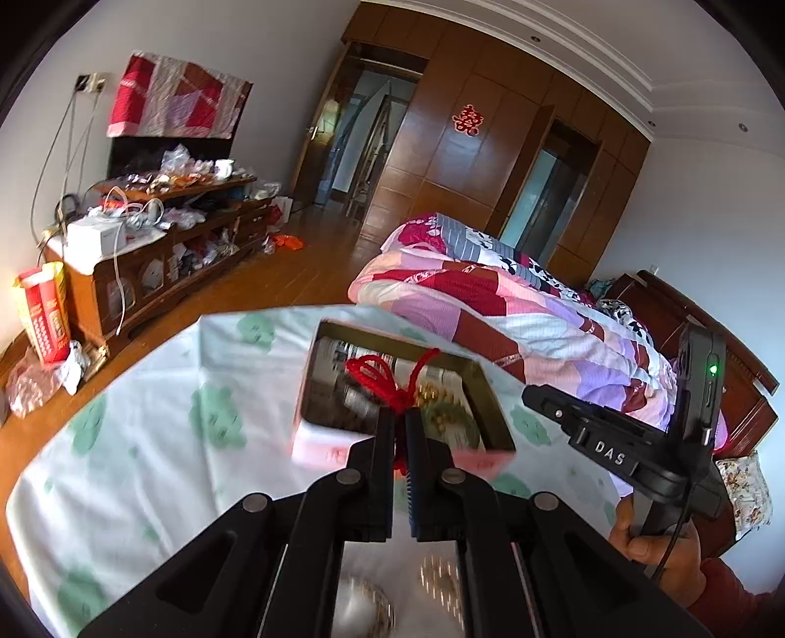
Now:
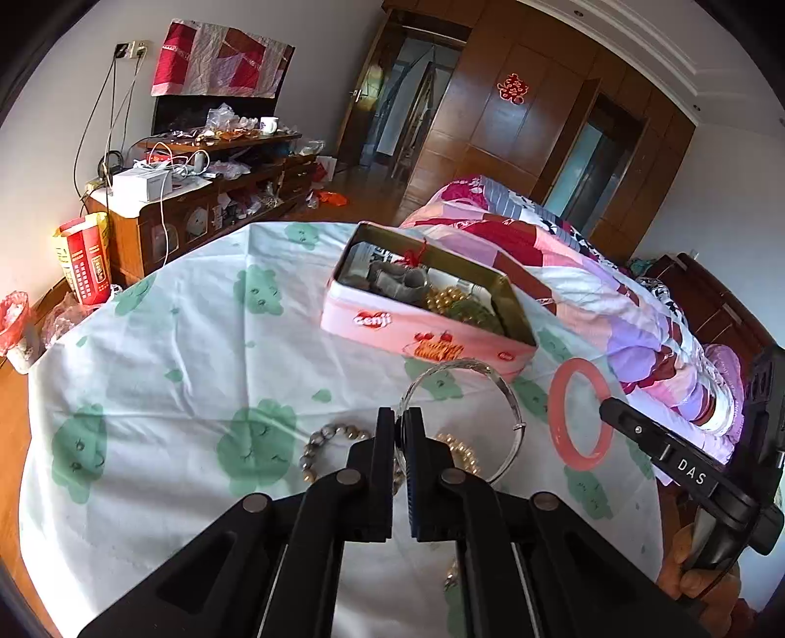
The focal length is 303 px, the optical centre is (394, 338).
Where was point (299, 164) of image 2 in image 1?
[255, 208]
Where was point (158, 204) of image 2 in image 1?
[112, 260]
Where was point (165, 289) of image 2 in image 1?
[119, 420]
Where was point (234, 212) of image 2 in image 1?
[190, 261]
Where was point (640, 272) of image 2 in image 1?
[600, 294]
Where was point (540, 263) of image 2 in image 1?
[503, 312]
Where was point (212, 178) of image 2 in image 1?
[166, 228]
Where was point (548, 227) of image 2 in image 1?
[508, 266]
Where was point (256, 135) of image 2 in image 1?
[210, 181]
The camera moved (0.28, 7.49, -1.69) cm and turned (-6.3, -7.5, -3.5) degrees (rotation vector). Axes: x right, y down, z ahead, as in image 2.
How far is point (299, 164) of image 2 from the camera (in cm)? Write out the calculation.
Match in image 1: (255, 208)
Lens distortion: too large to triangulate
Depth ≈ 154.7 cm
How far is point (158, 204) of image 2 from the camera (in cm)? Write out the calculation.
Match in image 1: (112, 260)
Lens distortion: too large to triangulate
Depth ≈ 68.6 cm
